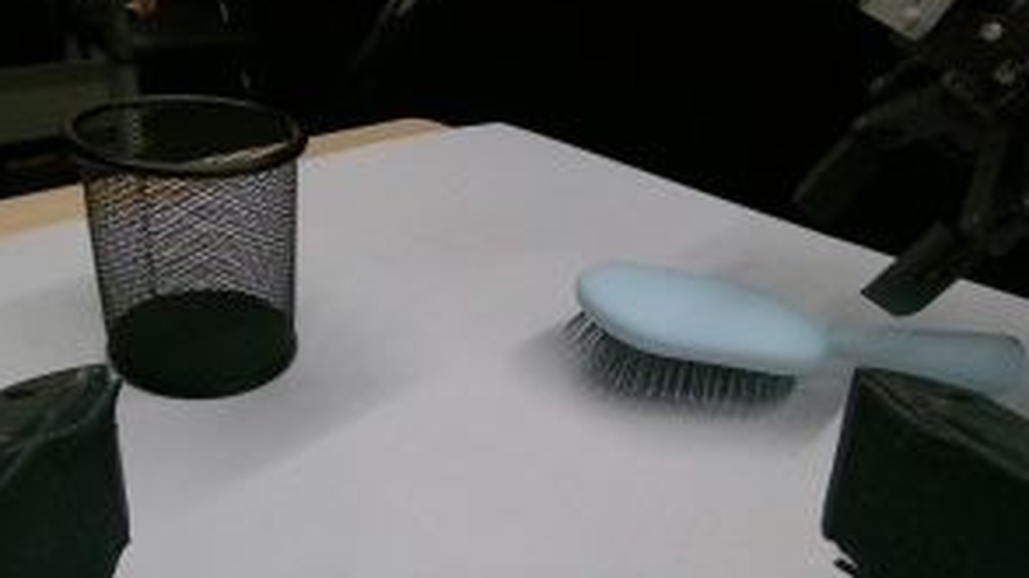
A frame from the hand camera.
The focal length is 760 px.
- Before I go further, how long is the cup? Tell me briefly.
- around 4.9 inches
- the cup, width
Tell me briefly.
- Roughly 3.0 inches.
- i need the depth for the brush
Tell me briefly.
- Roughly 13.3 inches.
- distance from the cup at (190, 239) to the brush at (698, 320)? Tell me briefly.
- About 8.5 inches.
